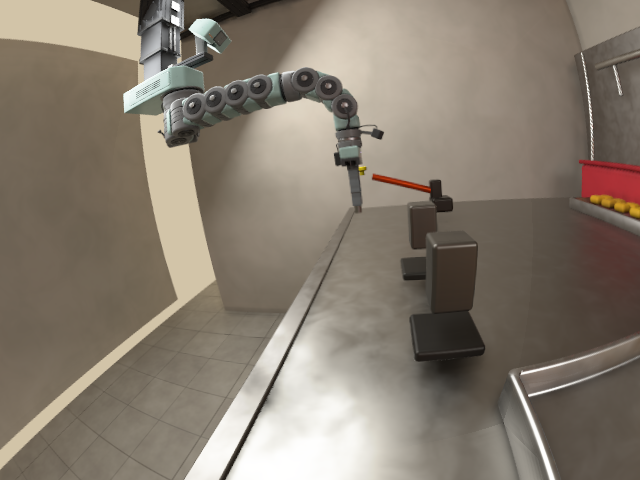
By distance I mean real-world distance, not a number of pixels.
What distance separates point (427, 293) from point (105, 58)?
296.4cm

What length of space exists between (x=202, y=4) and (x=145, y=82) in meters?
1.324

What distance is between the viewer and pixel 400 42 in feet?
4.541

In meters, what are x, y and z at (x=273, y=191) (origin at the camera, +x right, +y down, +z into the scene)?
(-0.328, -0.342, 1.870)

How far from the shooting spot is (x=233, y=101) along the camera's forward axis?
630 mm

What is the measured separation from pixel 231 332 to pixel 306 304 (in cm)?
167.0

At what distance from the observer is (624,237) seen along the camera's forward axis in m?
0.507

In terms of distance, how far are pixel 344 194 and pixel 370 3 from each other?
1.393m

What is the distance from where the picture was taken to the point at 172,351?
1709 millimetres

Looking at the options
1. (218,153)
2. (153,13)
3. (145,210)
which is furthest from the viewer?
(145,210)

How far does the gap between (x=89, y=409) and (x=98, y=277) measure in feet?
3.454

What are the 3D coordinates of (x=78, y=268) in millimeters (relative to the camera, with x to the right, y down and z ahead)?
(-1842, 217, 1478)

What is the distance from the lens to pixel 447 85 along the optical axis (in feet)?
4.626

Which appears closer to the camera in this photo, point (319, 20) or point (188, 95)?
point (188, 95)

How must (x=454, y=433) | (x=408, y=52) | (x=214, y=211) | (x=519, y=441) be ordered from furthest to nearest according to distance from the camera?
(x=214, y=211) > (x=408, y=52) > (x=454, y=433) > (x=519, y=441)

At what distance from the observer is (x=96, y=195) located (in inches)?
65.80

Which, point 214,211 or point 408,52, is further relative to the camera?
point 214,211

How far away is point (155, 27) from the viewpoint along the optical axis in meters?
0.712

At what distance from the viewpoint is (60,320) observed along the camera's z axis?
125.1 centimetres

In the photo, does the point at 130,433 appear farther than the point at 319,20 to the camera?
No

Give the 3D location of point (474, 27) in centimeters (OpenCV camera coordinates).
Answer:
(104.6, -143.9, 121.9)

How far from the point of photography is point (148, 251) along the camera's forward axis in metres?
2.257

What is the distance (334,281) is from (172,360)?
1649mm
